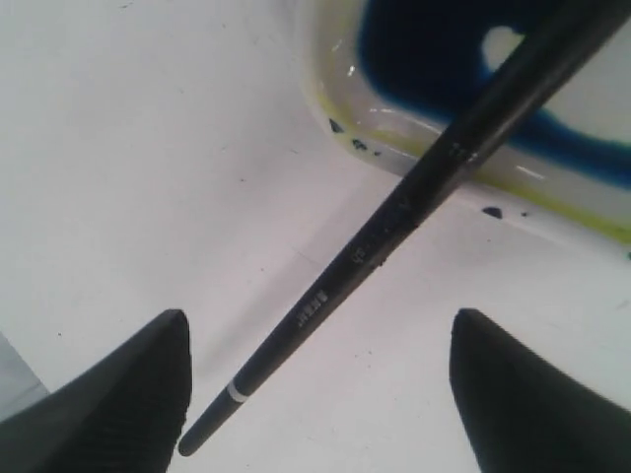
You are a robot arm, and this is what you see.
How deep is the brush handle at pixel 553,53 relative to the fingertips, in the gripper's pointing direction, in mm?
9 mm
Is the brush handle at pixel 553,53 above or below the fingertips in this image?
above
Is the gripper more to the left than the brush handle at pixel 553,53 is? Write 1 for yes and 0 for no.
1
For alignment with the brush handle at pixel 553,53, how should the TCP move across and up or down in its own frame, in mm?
right: 50 mm, then up: 67 mm
